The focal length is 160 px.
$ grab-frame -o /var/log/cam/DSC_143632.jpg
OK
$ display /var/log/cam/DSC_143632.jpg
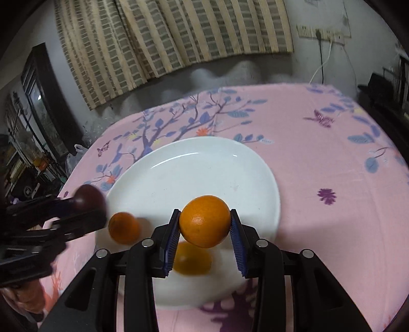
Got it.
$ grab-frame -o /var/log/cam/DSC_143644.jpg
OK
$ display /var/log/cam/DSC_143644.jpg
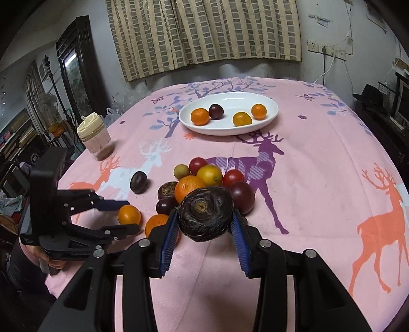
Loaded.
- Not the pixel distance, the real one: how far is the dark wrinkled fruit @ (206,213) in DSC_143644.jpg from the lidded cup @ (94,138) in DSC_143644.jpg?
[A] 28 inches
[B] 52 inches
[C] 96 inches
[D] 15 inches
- [D] 15 inches
